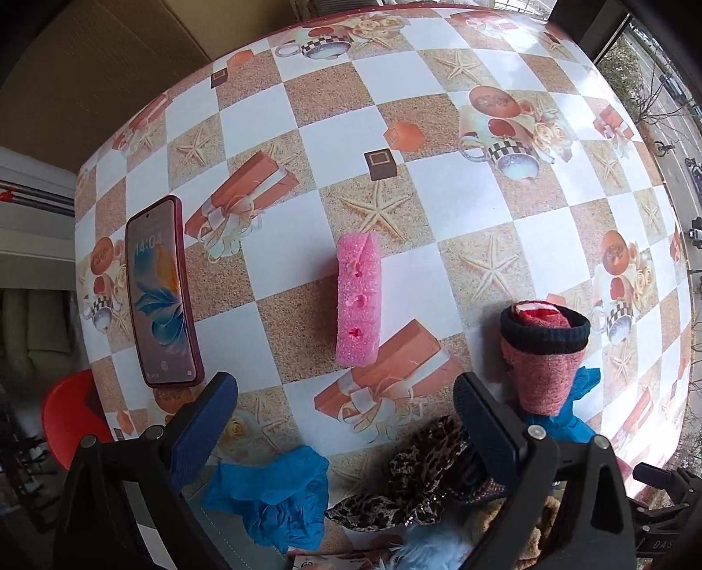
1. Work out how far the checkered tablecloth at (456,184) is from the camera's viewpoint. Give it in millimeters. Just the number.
176
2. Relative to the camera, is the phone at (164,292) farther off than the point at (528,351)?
yes
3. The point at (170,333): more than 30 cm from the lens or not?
no
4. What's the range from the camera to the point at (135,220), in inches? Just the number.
7.5
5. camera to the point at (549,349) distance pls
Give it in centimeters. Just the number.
11.8
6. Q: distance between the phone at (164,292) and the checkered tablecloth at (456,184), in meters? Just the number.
0.241
